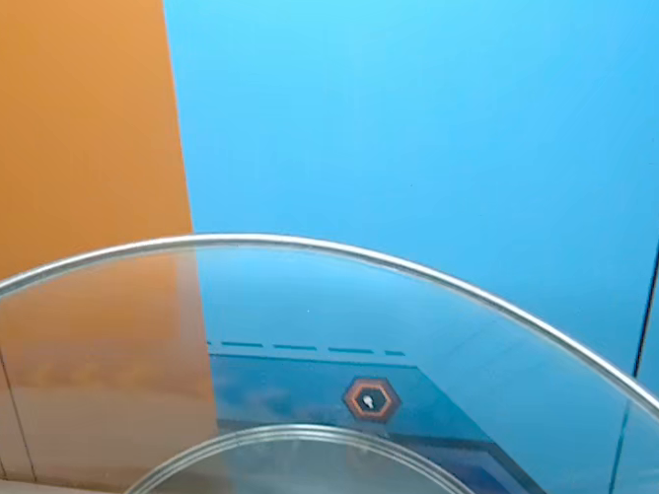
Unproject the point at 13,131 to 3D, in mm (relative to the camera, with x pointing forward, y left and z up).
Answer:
(476, 241, 82)

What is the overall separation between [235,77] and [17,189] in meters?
0.20

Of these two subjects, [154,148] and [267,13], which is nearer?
[267,13]

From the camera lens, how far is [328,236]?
0.49m

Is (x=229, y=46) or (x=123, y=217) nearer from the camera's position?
(x=229, y=46)

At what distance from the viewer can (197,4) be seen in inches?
16.83

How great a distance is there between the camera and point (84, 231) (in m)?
0.51

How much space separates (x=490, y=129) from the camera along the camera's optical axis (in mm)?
448

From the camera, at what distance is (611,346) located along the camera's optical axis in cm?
50.9

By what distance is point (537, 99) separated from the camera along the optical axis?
43.8 centimetres

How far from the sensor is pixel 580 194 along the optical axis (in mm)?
461

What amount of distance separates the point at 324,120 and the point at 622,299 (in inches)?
9.34

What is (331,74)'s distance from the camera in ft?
1.45

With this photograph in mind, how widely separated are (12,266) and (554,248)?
1.387 feet

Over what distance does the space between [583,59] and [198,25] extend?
0.786 ft

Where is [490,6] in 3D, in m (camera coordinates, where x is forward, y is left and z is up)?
(0.416, -0.093, 0.134)

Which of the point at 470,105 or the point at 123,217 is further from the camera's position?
the point at 123,217
